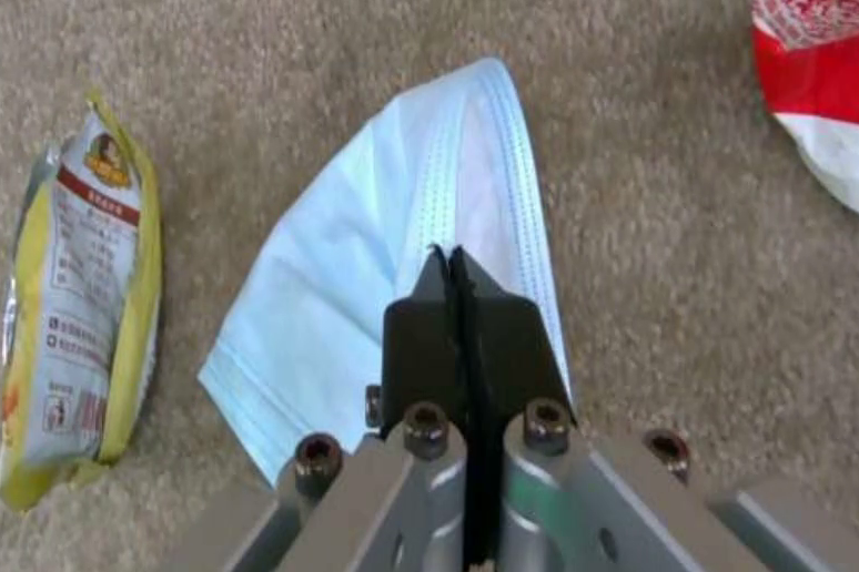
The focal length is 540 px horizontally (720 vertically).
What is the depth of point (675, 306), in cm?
16.9
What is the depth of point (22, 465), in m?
0.146
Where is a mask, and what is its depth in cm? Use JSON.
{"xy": [441, 167], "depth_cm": 16.0}
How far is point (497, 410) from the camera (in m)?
0.099
